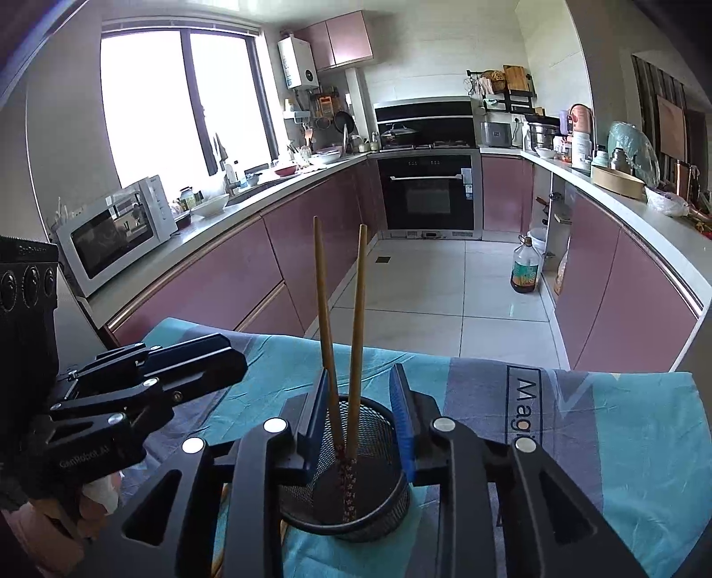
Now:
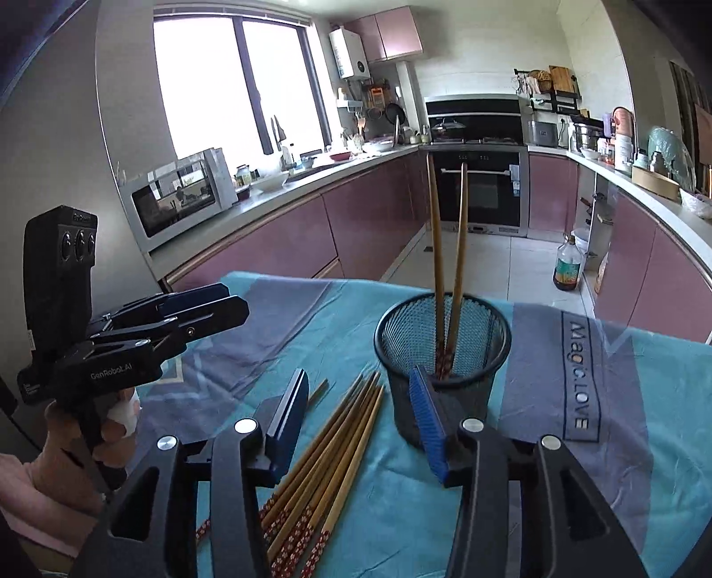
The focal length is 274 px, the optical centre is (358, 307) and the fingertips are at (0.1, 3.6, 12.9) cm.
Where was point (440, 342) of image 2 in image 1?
[340, 451]
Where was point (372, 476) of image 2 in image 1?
[293, 562]
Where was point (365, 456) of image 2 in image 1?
[285, 542]
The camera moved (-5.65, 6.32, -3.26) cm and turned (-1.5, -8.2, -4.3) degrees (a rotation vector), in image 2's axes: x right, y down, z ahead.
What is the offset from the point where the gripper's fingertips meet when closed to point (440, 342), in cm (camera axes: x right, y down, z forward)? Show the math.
Same point in image 1: (340, 451)
Lens distortion: too large to triangulate
Depth ≈ 19.6 cm
Right of the camera ≈ 6.1 cm
Down from the camera ≈ 2.6 cm
Offset = (right, down, depth) - fingertips = (6.1, 2.6, 19.6) - (0.1, 3.6, 12.9) = (6.0, -1.0, 6.7) cm
Would closing now pinch that exact spot? no
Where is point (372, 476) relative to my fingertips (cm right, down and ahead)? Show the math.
Same point in image 1: (293, 562)
Lens distortion: too large to triangulate
Depth ≈ 18.7 cm
Right of the camera ≈ 1.1 cm
Down from the camera ≈ 13.4 cm
Offset = (right, down, depth) - fingertips = (1.1, 13.4, 18.7) - (0.1, 3.6, 12.9) = (1.0, 9.8, 5.8) cm
Would closing now pinch that exact spot? no
